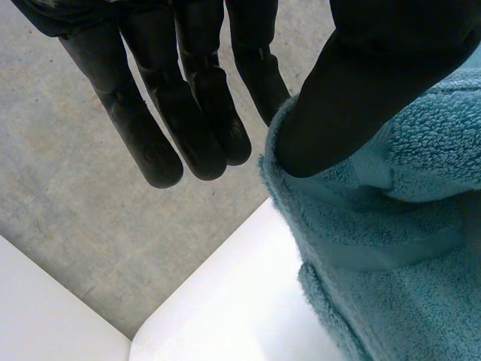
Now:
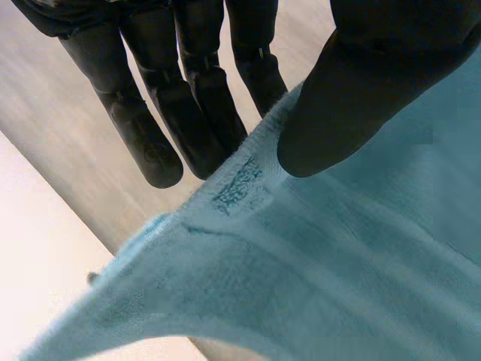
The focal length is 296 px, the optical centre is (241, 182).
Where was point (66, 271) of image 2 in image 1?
out of view
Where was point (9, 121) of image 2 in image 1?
out of view
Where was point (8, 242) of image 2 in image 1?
out of view
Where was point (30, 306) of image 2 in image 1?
out of view
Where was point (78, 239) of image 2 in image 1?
out of view
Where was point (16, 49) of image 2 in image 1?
out of view
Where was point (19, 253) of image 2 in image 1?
out of view
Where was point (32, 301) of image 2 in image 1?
out of view
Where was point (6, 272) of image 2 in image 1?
out of view
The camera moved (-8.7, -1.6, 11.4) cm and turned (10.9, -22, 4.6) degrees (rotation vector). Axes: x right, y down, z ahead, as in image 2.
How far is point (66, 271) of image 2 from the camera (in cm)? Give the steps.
Match in image 1: out of view, so can't triangulate
Depth ≈ 55.1 cm
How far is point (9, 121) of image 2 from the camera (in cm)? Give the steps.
Match in image 1: out of view, so can't triangulate
Depth ≈ 63.4 cm
